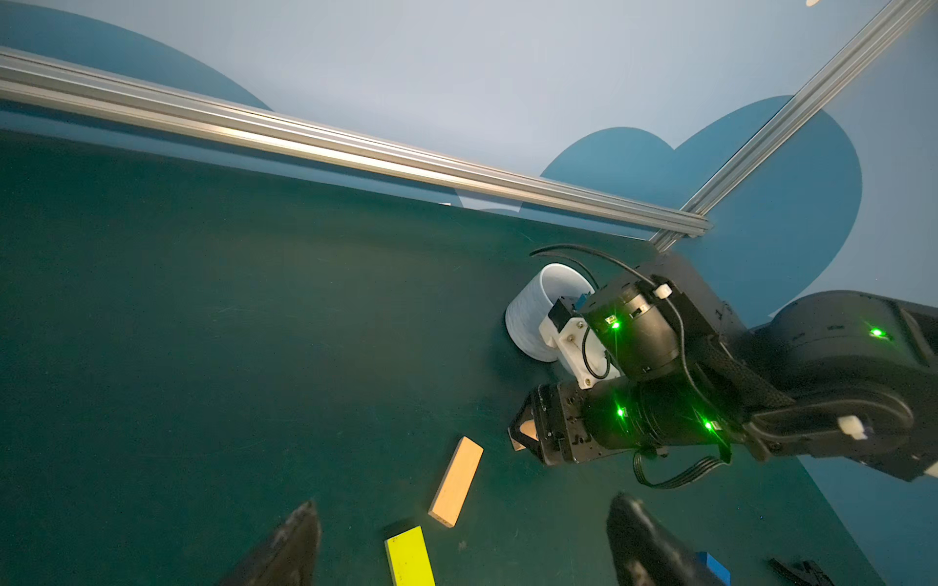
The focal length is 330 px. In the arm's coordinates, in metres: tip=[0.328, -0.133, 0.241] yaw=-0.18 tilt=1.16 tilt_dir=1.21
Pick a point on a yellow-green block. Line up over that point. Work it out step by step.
Yellow-green block: at (408, 558)
Going straight down, the gripper lands at: (355, 567)
Offset right in the image: about 0.039 m
Offset up in the image: about 0.005 m
Image right, in the arm's axes = (cos(yaw), sin(yaw)) = (cos(-0.18), sin(-0.18)) = (0.984, -0.179)
Image up, in the arm's axes = (-sin(yaw), cos(yaw)) = (0.179, 0.984)
Move = offset right * image right + offset up * image up = 0.039 * (0.984, -0.179) + 0.005 * (0.179, 0.984) = (0.039, -0.002) m
New position = tip + move = (0.328, -0.133) + (0.039, -0.002) = (0.367, -0.135) m
Distance to move = sqrt(0.039^2 + (-0.002)^2) = 0.039 m
Already lined up (within 0.02 m)? 0.039 >= 0.02, so no
